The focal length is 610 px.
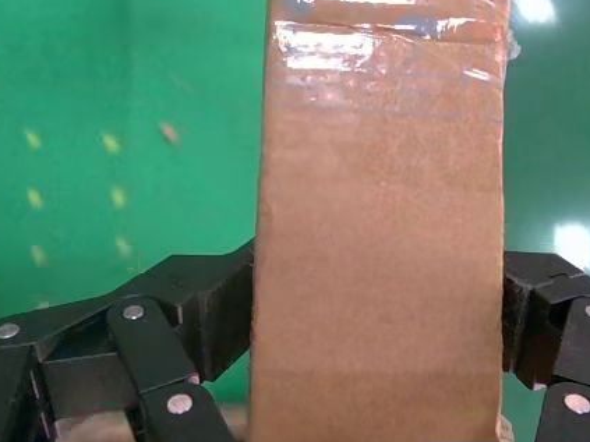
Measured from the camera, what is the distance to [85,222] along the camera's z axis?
57.4 centimetres

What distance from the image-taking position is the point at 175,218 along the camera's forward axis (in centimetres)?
59.6

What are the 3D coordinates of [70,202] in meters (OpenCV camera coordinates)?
(-0.207, -0.017, 0.575)

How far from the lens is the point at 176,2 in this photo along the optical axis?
2.124ft

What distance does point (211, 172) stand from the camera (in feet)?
2.020

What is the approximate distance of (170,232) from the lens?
591 millimetres

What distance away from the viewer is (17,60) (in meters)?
0.591

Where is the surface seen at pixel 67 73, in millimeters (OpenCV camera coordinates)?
(-220, -144, 600)

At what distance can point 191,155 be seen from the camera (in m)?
0.614

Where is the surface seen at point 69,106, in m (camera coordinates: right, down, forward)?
(-0.215, -0.110, 0.593)

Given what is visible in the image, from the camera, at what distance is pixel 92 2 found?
0.624 m

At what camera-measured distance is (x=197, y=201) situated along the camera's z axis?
605 mm
